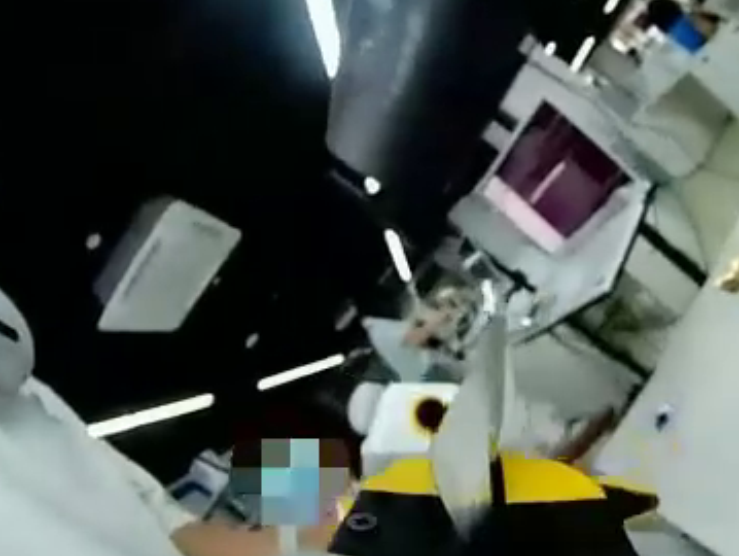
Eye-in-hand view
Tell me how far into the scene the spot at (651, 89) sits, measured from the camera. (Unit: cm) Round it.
The spot at (651, 89) sits about 256 centimetres away.
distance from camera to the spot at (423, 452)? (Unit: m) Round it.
0.24 metres, roughly.
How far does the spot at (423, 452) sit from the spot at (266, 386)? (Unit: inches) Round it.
Just about 204 inches.
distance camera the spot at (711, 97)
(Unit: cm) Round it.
Depth: 247 centimetres.
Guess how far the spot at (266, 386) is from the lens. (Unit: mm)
It's about 5118 millimetres away.
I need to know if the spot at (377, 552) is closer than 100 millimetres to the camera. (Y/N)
Y.
